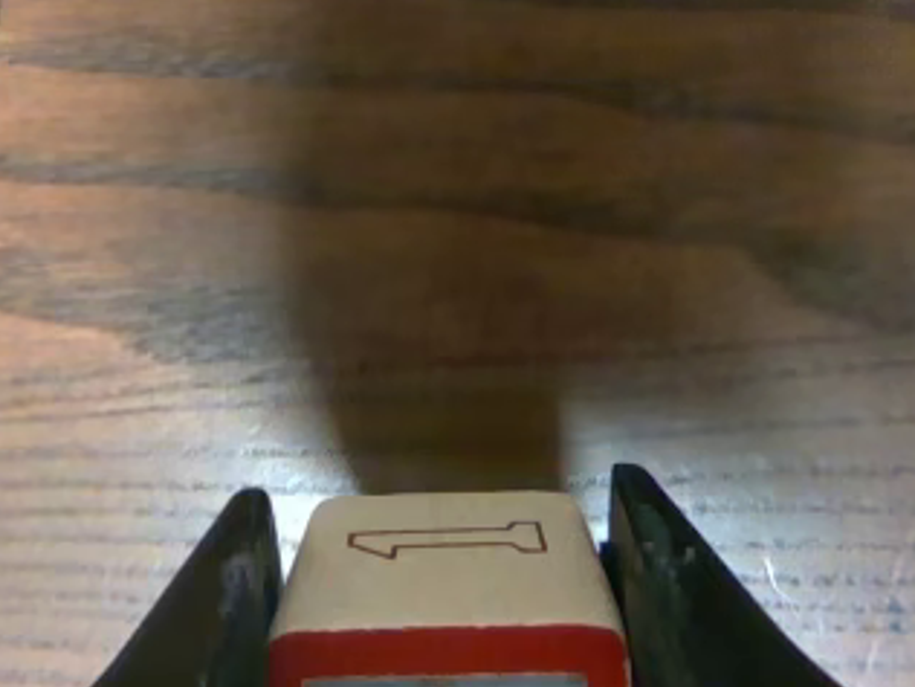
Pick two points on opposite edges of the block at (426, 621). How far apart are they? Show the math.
Actual size ≈ 2.9 cm
Endpoints: (276, 621), (618, 621)
Size in the image = 618 - 276 = 342 px
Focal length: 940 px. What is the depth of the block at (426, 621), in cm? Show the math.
Distance from the camera = focal length * actual size / size in the image = 940 * 2.9 / 342 = 8.0 cm
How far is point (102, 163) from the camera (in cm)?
12.0
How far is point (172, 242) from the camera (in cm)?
12.0
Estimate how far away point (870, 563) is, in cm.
11.4
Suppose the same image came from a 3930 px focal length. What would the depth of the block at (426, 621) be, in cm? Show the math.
Distance from the camera = focal length * actual size / size in the image = 3930 * 2.9 / 342 = 33.3 cm
